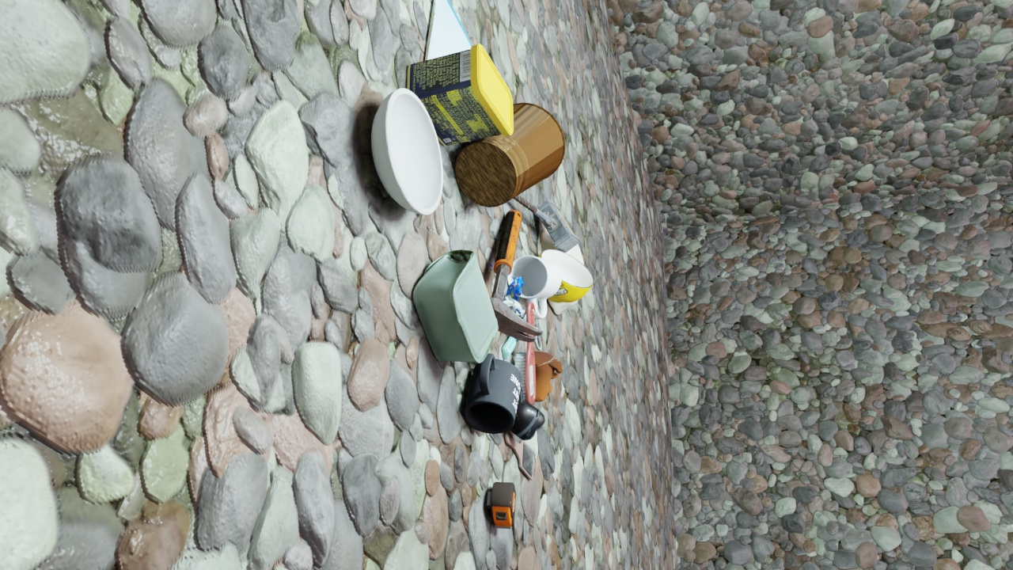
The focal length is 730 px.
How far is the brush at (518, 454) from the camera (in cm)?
118.8
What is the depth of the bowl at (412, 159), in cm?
86.6
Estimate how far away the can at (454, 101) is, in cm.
99.7
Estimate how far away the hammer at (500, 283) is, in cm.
115.9
